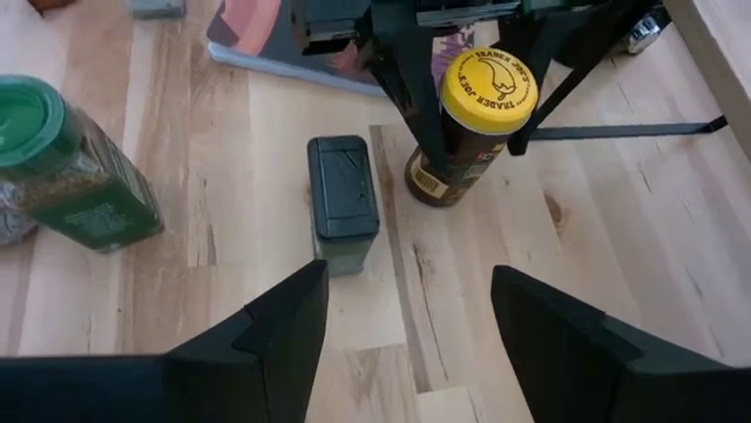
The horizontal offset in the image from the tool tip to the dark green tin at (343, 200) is 28 mm to the left.
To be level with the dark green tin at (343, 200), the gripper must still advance 82 mm.
